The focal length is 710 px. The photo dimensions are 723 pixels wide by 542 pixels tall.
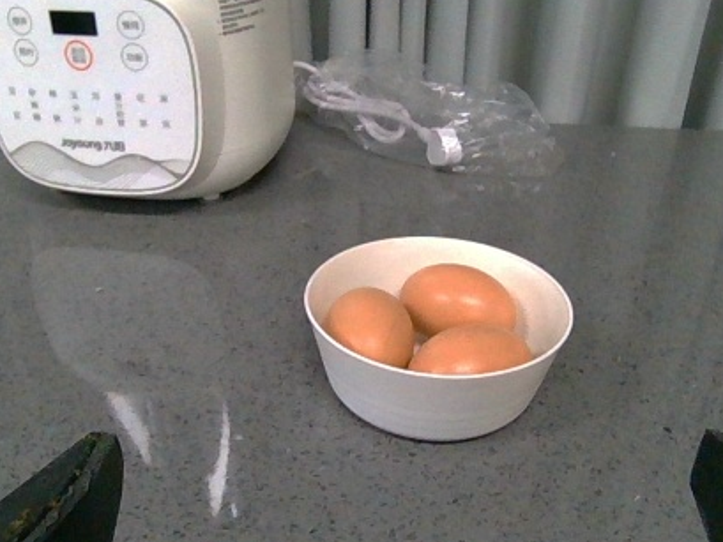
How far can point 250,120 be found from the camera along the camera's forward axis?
0.49 metres

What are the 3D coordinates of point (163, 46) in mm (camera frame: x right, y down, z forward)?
(-120, -135, 424)

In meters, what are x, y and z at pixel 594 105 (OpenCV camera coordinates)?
(0.235, -0.168, 0.724)

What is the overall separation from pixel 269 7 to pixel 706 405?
0.36 metres

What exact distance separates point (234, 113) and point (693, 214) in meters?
0.34

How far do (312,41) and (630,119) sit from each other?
0.33 m

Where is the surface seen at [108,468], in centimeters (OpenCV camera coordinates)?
(-3.4, 2.7, 9.3)

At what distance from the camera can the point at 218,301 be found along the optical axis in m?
0.40

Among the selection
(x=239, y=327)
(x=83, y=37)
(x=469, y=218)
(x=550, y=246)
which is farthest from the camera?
(x=469, y=218)

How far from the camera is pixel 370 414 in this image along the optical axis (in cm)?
29.9

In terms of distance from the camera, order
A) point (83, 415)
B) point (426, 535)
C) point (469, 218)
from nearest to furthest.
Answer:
1. point (426, 535)
2. point (83, 415)
3. point (469, 218)

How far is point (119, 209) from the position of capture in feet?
1.67

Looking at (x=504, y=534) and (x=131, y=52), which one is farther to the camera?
(x=131, y=52)

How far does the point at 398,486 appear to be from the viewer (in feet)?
0.91

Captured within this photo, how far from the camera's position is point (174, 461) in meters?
0.28

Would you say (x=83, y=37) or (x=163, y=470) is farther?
(x=83, y=37)

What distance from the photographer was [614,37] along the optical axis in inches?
27.37

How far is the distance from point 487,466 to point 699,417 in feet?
0.35

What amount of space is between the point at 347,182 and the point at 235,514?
339 millimetres

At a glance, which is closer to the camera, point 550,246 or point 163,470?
point 163,470

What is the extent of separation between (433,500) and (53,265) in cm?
28.7

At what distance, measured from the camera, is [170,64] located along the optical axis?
1.409ft

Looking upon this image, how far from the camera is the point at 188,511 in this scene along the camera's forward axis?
26.3cm
